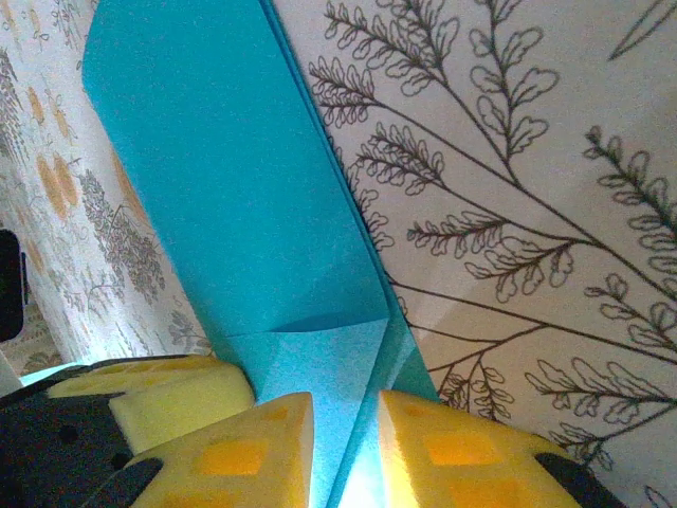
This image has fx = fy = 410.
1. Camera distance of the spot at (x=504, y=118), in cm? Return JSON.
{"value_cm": 5.4}
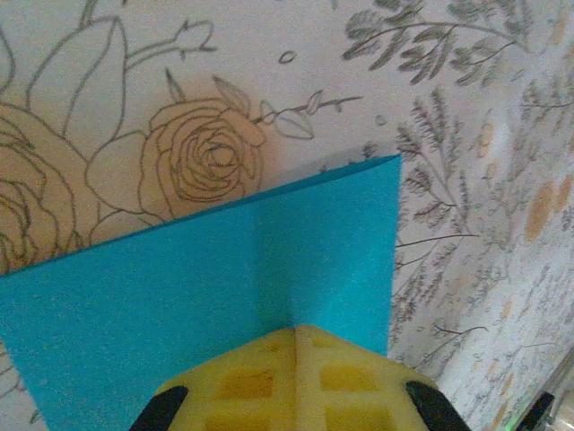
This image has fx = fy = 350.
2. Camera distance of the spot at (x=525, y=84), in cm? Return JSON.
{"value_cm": 15.0}
